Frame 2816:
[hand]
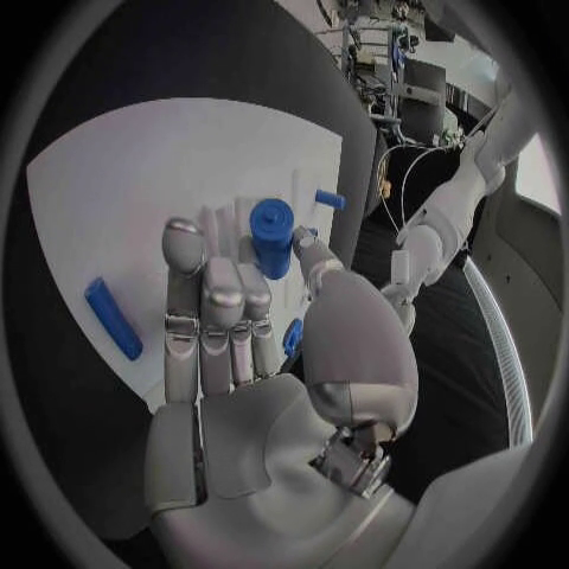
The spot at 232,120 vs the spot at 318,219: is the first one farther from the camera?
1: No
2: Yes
1
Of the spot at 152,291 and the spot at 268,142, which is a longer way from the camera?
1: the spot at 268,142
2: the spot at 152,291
1
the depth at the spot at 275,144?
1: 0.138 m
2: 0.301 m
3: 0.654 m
1
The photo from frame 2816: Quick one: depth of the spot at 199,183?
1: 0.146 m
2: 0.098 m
2
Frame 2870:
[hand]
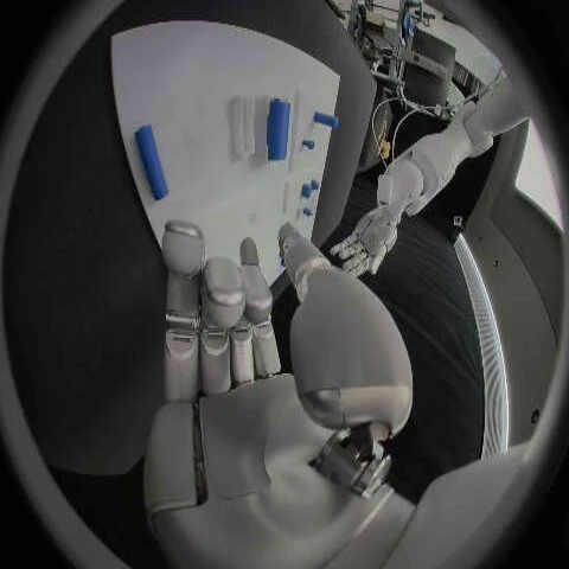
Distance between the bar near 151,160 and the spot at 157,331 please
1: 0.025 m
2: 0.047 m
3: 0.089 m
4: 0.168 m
4
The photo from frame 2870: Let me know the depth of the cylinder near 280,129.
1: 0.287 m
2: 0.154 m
2
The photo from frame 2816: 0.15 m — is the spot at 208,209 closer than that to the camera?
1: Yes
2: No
1
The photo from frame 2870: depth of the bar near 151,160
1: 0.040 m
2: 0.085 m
2
